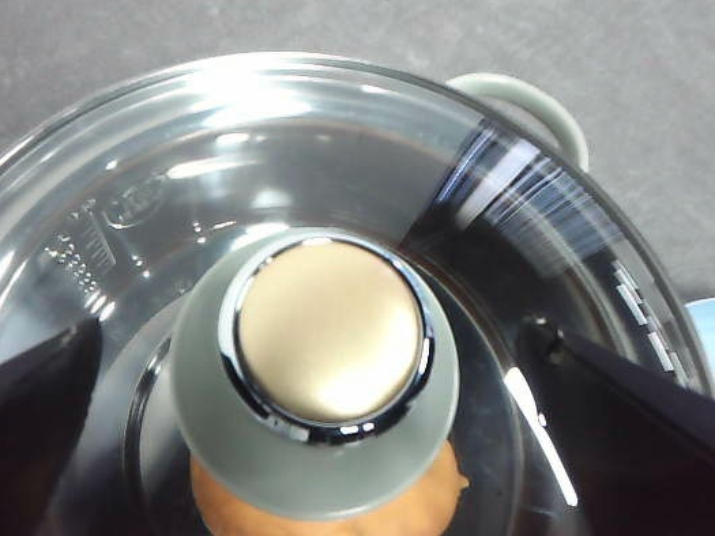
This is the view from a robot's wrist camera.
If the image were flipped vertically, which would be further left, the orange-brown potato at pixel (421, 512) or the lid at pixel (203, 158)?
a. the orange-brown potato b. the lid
b
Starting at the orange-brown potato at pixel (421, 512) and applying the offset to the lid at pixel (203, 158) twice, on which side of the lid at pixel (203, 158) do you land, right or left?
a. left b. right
a
